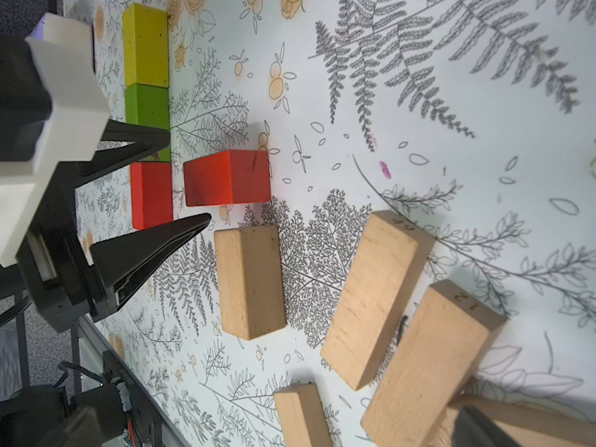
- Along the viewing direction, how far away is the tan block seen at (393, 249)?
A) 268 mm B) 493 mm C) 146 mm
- C)
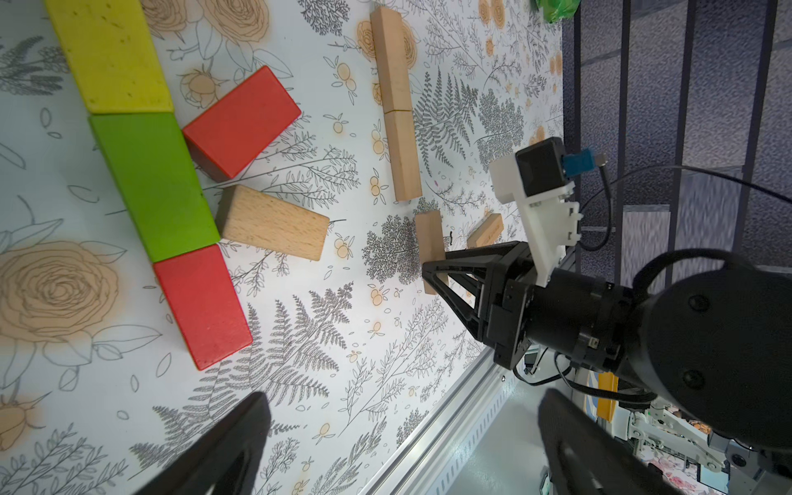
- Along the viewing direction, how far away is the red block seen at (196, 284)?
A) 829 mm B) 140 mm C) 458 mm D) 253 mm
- B)
